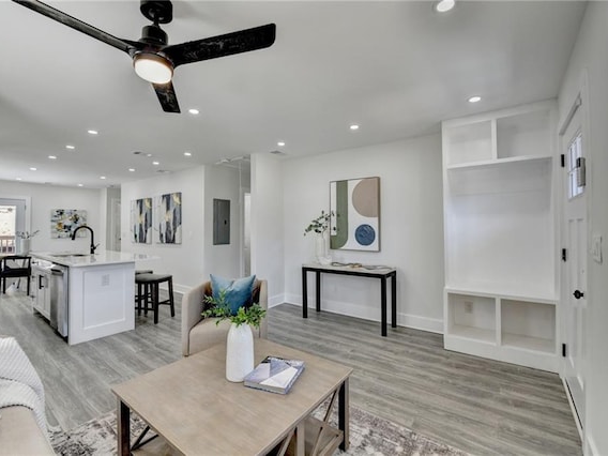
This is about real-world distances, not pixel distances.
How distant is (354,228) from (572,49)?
2.86 meters

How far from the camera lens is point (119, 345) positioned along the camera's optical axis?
11.1 feet

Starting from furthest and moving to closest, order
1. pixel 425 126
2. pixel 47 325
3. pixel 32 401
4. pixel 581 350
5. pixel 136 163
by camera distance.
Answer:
1. pixel 136 163
2. pixel 47 325
3. pixel 425 126
4. pixel 581 350
5. pixel 32 401

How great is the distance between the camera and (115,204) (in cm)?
898

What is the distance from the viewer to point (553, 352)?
2.56 metres

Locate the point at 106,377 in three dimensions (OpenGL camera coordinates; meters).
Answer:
(-1.74, -1.32, -2.67)

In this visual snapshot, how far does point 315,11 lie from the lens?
1.59 metres

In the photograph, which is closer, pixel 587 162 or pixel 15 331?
pixel 587 162

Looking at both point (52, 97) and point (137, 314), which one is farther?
point (137, 314)

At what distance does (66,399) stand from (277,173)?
12.2 ft

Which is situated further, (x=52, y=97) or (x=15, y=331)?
(x=15, y=331)

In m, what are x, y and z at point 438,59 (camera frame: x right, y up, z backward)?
(0.95, 1.19, -2.00)

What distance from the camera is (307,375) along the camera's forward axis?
1.66 m

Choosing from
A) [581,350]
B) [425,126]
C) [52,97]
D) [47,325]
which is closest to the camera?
[581,350]

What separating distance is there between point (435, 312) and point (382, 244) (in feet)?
3.56

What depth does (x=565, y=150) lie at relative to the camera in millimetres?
2288

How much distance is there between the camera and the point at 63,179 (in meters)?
7.30

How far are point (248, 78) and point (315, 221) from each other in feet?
8.19

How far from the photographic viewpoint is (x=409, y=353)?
2.98 meters

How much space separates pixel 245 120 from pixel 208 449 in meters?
2.91

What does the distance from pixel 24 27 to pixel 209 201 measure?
12.8 ft

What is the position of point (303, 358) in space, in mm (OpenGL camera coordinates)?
(1, -840, -1880)

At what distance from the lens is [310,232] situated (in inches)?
186
